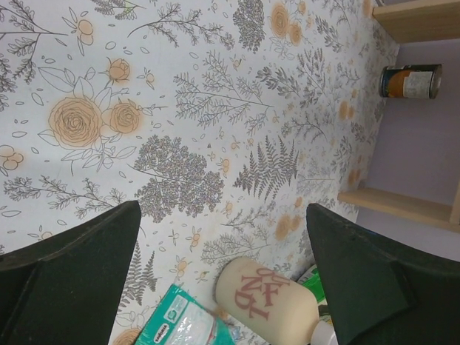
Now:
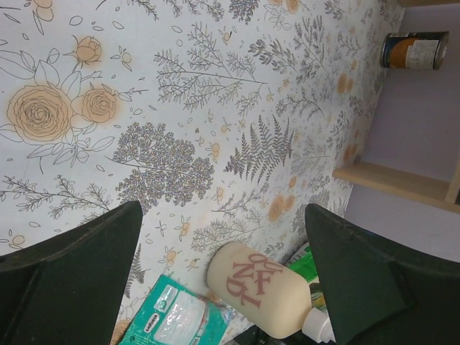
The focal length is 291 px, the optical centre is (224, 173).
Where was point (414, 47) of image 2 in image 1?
[410, 78]
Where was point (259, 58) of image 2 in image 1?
[266, 83]
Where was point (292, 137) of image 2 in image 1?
[297, 158]
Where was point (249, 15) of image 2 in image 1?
[256, 46]
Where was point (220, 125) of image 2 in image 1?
[229, 142]
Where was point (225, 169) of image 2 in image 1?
[234, 185]
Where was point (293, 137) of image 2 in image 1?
[298, 158]
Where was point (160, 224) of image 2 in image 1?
[173, 233]
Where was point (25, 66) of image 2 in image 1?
[67, 81]
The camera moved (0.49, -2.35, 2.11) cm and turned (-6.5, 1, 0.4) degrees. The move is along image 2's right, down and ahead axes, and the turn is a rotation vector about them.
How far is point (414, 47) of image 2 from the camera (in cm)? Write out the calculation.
Same point in image 1: (410, 78)
Lens distortion: small
With the camera's turn undone = (410, 78) rotated by (6.5, -1, -0.4) degrees = (410, 40)
Shift in y = 40 - 47 = -7 px, too small to triangulate
Depth: about 58.9 cm
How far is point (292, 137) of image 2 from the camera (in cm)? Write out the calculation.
Same point in image 1: (297, 158)
Lens distortion: small
With the camera's turn undone = (297, 158) rotated by (6.5, -1, -0.4) degrees = (292, 124)
Shift in y = 124 - 137 = -13 px
Pixels from centre = 124 - 173 = -49 px
Depth = (focal length * move down - pixels from centre * move ahead) / shift = (291 * (-2.35) - (-49) * 2.11) / (-13) = (-683.85 - (-103.39)) / (-13) = -580.46 / (-13) = 44.7 cm
